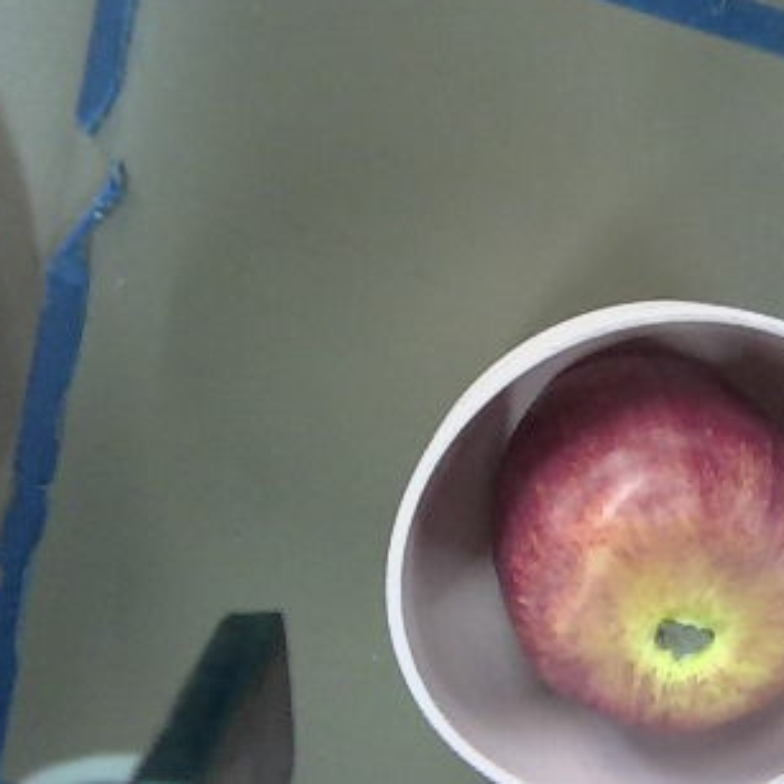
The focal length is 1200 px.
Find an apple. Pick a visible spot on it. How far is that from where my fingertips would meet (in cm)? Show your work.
Where the fingertips would meet: at (642, 643), depth: about 15.9 cm
Apple: at (657, 535), depth: about 23.1 cm
Forward = object depth - fingertip depth = 23.1 - 15.9 = 7.2 cm
Right of the fingertips: about 0.8 cm
Down from the fingertips: about -0.4 cm
Distance = sqrt(forward^2 + right^2 + down^2) = sqrt(7.2^2 + 0.8^2 + (-0.4)^2) = 7.3 cm
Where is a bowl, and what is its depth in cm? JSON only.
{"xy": [527, 739], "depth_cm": 27.0}
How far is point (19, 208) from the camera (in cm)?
26.3
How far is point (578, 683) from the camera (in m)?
0.243
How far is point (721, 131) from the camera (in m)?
0.276
